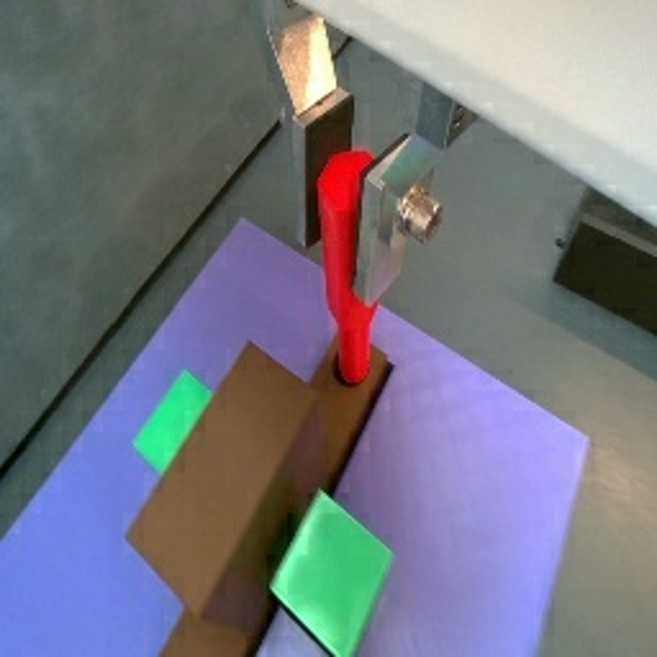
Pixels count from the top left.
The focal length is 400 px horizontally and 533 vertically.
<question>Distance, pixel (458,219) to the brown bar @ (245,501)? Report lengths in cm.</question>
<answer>28.0 centimeters</answer>
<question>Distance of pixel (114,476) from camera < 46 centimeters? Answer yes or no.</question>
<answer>Yes</answer>
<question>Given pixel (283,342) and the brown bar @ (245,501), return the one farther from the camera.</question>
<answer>Pixel (283,342)</answer>
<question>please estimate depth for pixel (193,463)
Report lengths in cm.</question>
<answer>12.5 centimeters</answer>
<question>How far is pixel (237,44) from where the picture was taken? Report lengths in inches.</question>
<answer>14.6 inches</answer>
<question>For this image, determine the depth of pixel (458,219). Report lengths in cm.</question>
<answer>33.8 centimeters</answer>
